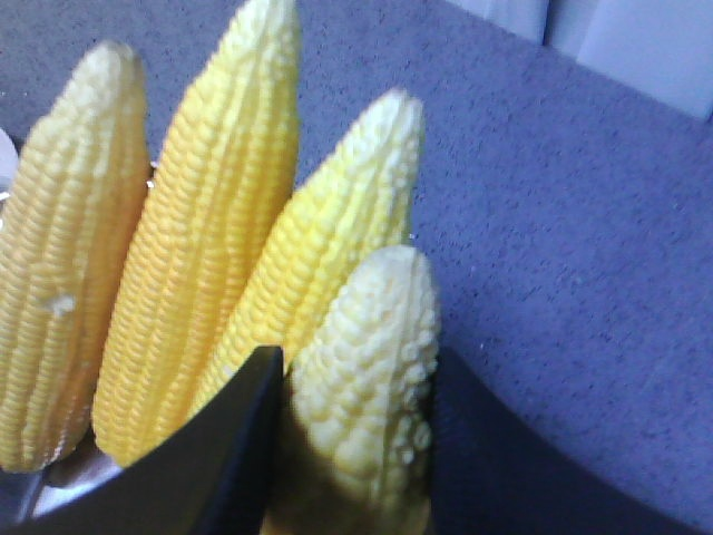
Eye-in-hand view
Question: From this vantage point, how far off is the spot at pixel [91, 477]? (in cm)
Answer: ~25.9 centimetres

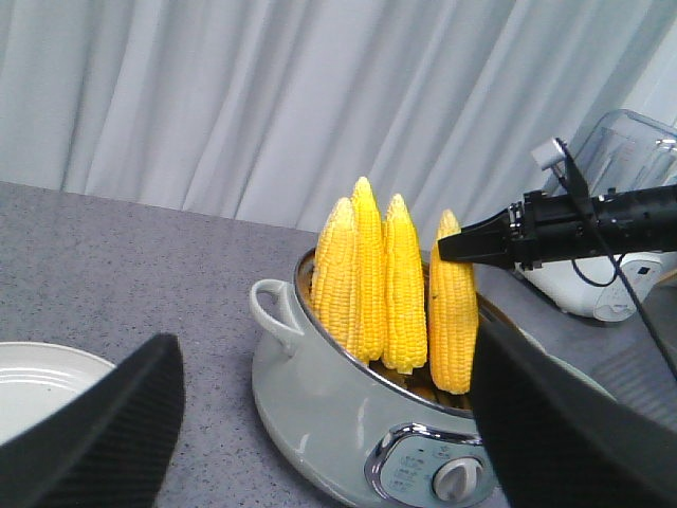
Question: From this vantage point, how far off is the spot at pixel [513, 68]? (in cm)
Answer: ~84.7 centimetres

